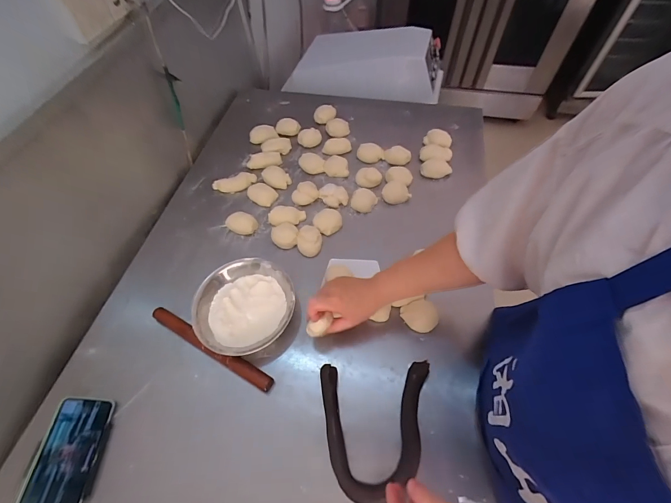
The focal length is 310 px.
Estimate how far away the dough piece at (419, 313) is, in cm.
60.0
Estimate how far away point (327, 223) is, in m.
0.726
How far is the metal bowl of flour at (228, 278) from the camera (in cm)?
60.6
